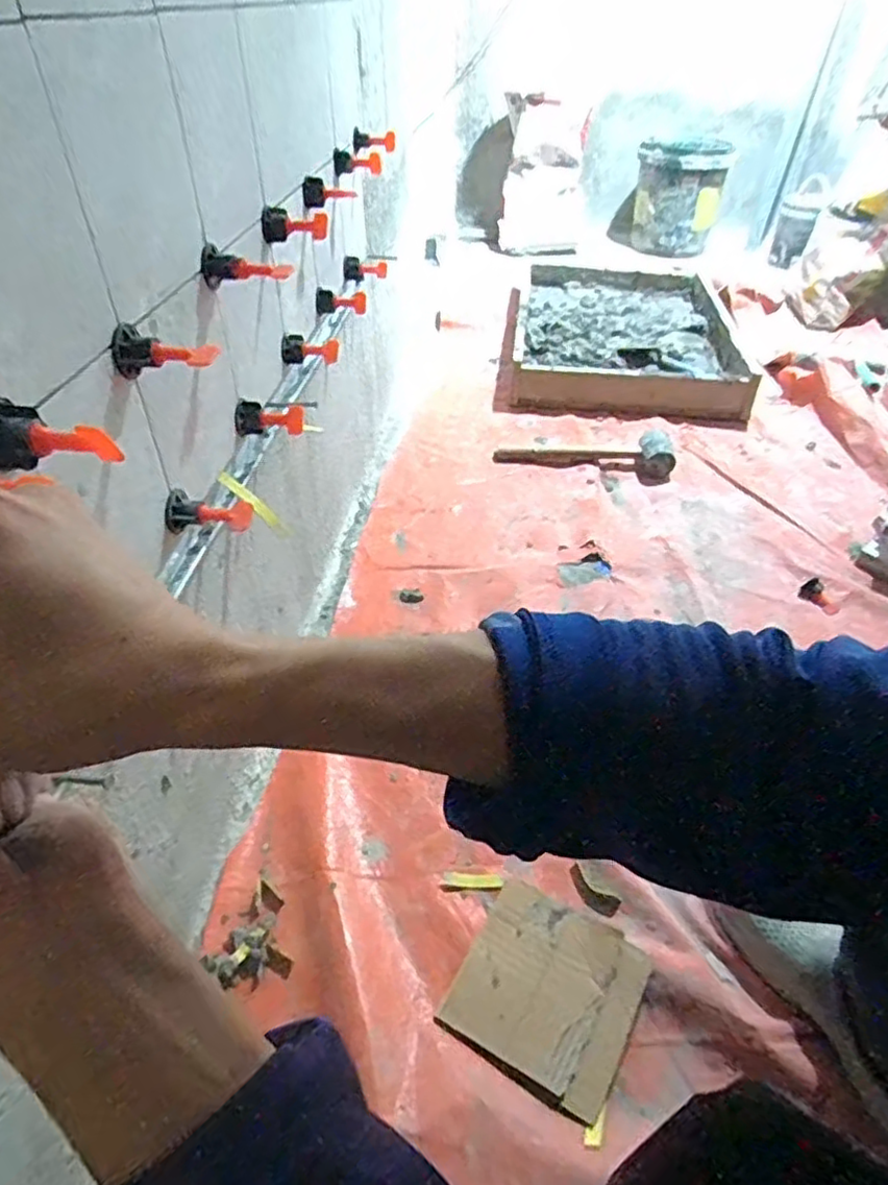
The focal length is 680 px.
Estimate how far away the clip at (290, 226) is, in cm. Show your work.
Opposite edges: (260, 226), (328, 222)
True span ~ 6.4 cm
Span in pixels = sqrt((328 - 260)**2 + (226 - 222)**2) = 68 px
Depth = focal length * true span / span in pixels = 680 * 6.4 / 68 = 64.0 cm
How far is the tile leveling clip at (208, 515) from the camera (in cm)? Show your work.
Opposite edges: (164, 510), (250, 524)
True span ~ 6.4 cm
Span in pixels = sqrt((250 - 164)**2 + (524 - 510)**2) = 87 px
Depth = focal length * true span / span in pixels = 680 * 6.4 / 87 = 50.0 cm
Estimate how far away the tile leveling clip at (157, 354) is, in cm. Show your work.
Opposite edges: (111, 336), (214, 361)
True span ~ 6.6 cm
Span in pixels = sqrt((214 - 111)**2 + (361 - 336)**2) = 106 px
Depth = focal length * true span / span in pixels = 680 * 6.6 / 106 = 42.3 cm
